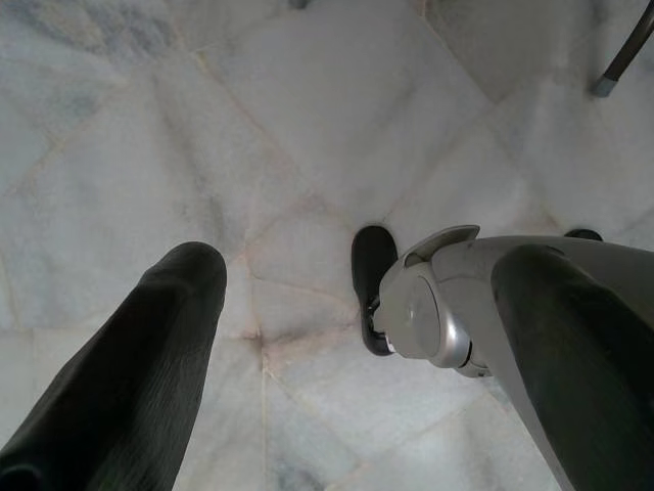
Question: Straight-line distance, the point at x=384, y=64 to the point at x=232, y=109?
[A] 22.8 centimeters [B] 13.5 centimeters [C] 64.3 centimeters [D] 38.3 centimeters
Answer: A

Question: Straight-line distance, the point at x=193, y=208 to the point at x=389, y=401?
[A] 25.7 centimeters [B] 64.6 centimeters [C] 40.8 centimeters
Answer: C

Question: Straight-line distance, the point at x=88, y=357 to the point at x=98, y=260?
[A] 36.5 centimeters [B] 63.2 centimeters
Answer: B

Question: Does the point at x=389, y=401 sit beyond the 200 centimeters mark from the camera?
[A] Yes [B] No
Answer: B

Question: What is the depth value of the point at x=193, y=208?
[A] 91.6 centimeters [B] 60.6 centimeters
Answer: B

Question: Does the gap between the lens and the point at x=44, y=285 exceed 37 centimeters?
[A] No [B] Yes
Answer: B

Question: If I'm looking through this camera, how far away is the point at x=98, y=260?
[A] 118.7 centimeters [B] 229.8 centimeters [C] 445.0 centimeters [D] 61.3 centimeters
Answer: D

